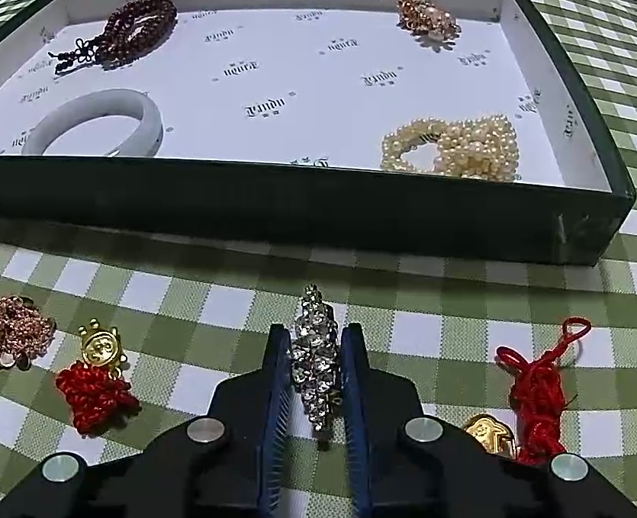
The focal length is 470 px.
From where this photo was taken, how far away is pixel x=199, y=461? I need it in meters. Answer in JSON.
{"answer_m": 0.069}

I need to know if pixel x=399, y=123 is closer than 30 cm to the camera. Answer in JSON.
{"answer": true}

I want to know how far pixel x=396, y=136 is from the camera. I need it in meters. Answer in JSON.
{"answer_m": 0.180}

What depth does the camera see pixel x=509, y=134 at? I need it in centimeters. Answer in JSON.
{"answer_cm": 15.4}

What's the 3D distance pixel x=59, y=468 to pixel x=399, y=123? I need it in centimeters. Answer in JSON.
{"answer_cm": 17.8}

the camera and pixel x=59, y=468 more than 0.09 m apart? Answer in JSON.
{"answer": false}

